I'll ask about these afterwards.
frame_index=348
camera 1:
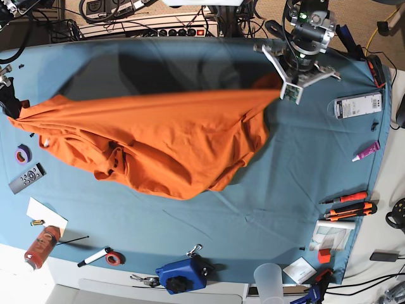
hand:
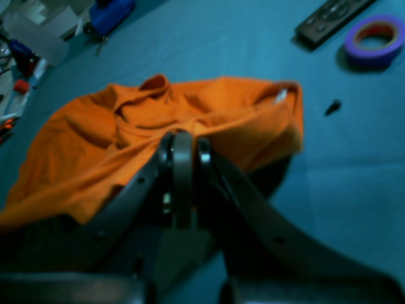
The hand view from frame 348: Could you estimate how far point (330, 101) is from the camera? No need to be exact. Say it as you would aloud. twenty-five centimetres
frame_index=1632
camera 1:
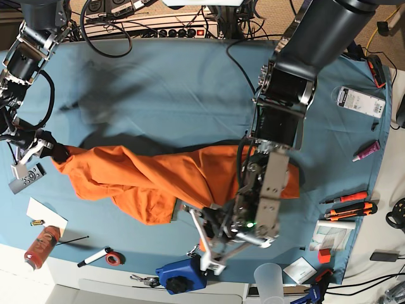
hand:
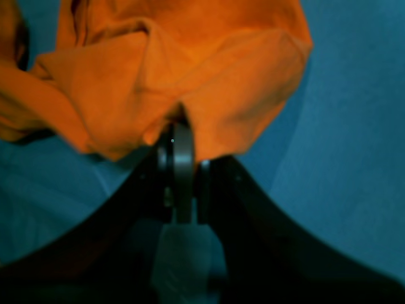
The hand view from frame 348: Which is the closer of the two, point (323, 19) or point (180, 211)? point (180, 211)
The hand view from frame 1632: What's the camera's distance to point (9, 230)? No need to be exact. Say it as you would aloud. thirty-seven centimetres
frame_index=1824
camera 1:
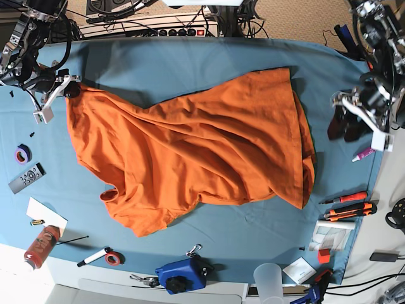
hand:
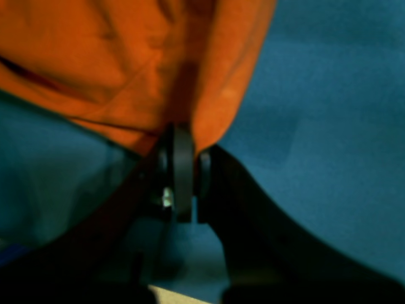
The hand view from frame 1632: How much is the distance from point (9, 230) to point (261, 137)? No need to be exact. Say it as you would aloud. forty-four centimetres
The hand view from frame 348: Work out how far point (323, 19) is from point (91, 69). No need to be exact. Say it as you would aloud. forty-six centimetres
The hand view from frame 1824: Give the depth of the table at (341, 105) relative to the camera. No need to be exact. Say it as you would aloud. eleven centimetres
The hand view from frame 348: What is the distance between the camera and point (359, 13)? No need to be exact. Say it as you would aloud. twenty-six centimetres
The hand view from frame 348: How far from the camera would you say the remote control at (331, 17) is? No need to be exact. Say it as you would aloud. twenty-seven centimetres
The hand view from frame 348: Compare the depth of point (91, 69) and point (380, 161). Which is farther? point (91, 69)
